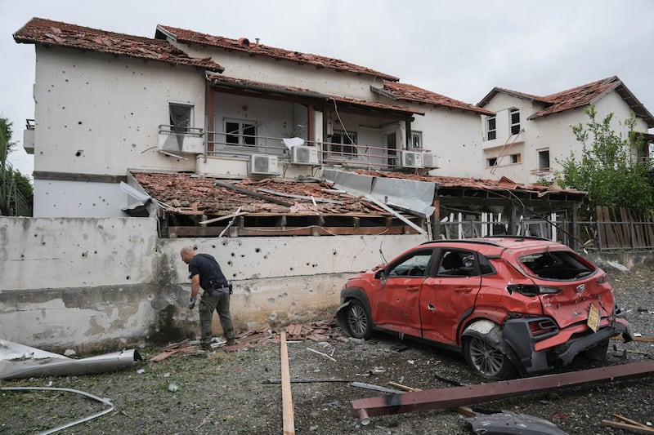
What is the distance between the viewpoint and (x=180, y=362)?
637cm

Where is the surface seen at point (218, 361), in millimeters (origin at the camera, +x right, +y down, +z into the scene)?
(-1665, 2225, 6344)

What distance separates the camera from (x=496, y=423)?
3607 millimetres

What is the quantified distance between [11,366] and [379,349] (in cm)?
531

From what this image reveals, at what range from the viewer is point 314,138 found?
14750 millimetres

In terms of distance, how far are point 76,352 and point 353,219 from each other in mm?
6013

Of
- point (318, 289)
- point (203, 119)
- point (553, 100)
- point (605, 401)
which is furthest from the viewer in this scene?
point (553, 100)

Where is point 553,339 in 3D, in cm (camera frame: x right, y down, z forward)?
(250, 135, 454)

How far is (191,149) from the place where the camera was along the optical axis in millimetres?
12469

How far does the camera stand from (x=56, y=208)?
11195mm

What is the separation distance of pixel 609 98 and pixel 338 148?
17.2 m

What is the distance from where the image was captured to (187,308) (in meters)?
7.60

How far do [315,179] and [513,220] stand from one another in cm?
629

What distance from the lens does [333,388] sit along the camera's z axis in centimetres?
512

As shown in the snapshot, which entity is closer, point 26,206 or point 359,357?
point 359,357

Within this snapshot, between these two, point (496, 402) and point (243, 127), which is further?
point (243, 127)

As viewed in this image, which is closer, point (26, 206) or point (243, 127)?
point (26, 206)

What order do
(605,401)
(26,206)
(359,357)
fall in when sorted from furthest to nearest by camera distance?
(26,206), (359,357), (605,401)

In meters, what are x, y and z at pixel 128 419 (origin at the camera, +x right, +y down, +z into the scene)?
(-2.10, 2.14, 4.36)

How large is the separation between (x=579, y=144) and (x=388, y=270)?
21.2 metres

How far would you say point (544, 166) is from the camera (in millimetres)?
25266

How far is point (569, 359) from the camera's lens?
4.57m

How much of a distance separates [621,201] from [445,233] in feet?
31.5
